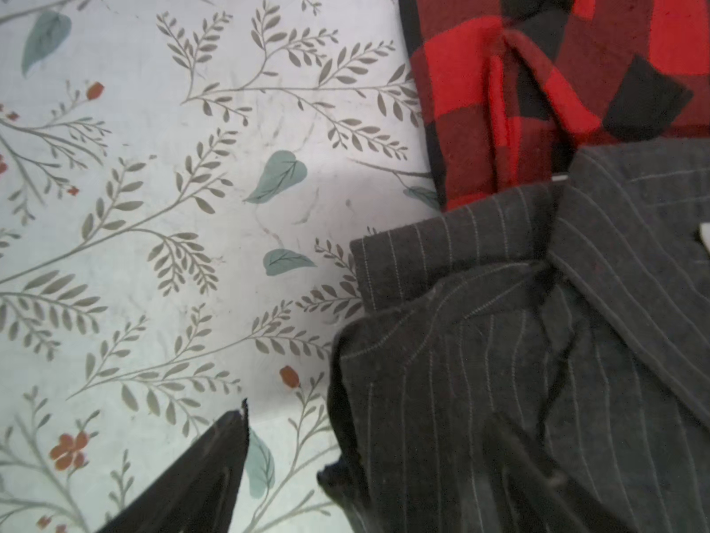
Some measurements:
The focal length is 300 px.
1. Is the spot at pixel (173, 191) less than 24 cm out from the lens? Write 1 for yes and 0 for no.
1
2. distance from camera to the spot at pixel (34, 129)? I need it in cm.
about 13.4 cm
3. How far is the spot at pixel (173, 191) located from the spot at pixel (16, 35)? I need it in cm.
about 9.6 cm
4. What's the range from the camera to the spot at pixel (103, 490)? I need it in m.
about 0.121 m
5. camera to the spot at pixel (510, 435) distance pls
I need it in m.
about 0.082 m
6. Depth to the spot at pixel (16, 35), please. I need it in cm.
about 13.8 cm
